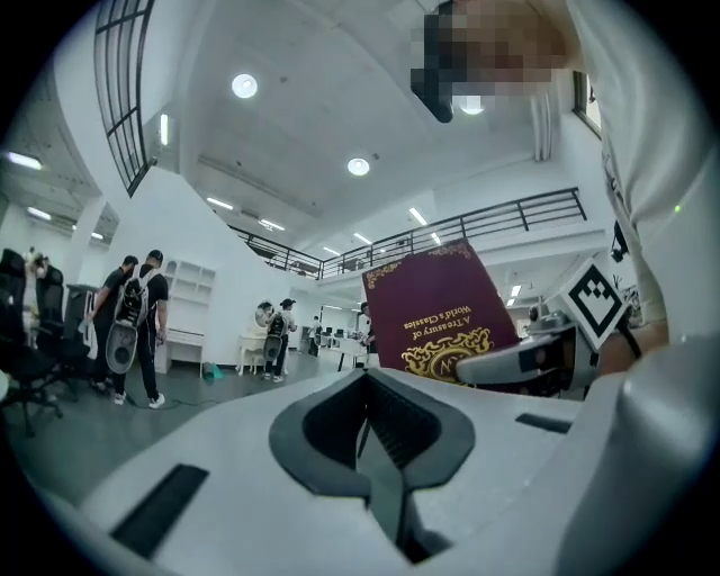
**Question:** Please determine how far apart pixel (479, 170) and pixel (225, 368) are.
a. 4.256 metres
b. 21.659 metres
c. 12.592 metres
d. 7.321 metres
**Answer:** d

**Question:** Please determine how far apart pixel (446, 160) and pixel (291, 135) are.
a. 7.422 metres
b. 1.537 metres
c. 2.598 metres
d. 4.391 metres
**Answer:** d

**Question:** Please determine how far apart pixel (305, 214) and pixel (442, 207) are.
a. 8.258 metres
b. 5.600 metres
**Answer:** b

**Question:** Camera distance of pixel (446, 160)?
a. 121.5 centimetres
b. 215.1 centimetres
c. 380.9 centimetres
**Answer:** c

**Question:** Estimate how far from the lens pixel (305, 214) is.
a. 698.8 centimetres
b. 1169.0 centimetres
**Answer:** a

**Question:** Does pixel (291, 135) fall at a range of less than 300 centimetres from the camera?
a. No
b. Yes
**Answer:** a

